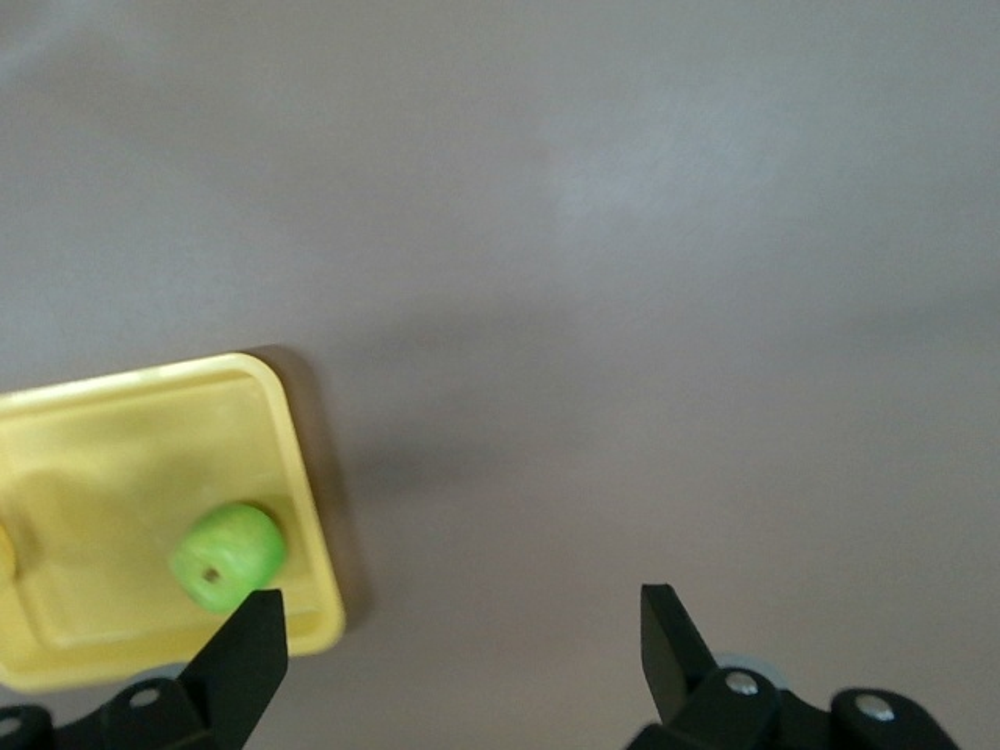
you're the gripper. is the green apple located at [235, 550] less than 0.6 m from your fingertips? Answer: Yes.
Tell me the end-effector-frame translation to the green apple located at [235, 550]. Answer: Left 0.190 m; down 0.105 m; forward 0.283 m.
